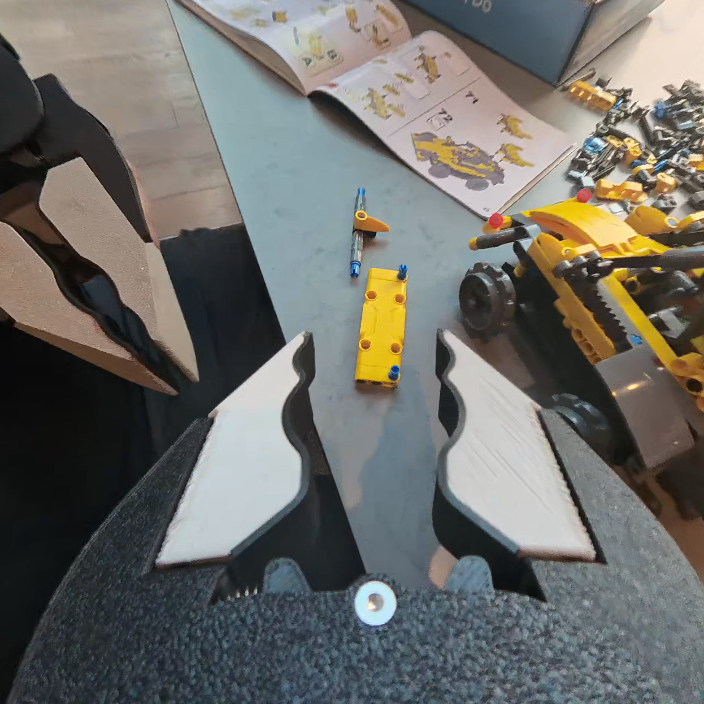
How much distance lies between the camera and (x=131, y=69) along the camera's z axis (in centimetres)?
152.1

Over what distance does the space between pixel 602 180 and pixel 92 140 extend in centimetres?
30.7

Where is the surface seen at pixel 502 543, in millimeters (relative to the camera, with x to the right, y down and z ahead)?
(27, 34, 60)

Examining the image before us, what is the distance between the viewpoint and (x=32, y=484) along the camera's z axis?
17.2 centimetres

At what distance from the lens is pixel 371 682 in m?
0.042

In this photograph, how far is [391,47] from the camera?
13.04 inches

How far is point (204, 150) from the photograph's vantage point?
132.0 centimetres

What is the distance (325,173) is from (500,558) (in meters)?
0.263

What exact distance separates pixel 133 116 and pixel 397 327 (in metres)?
1.640

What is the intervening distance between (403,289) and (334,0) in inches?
11.73

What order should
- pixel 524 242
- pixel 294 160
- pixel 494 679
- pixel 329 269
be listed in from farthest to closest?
pixel 294 160 > pixel 329 269 > pixel 524 242 > pixel 494 679

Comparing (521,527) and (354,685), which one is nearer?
(354,685)

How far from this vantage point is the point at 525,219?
0.207 meters

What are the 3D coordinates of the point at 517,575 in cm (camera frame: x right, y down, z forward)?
(2.9, 3.9, 5.9)

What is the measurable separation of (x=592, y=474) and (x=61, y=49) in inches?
88.23

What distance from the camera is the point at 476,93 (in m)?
0.302

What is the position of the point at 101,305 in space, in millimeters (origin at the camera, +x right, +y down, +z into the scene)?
(-155, -28, 243)

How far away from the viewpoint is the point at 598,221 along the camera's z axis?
0.178m

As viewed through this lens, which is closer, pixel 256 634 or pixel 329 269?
pixel 256 634

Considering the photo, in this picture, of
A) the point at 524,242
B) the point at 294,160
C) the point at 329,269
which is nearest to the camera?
the point at 524,242

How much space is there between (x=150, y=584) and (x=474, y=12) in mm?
460

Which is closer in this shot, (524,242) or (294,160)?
(524,242)

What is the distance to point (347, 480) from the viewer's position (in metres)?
0.168
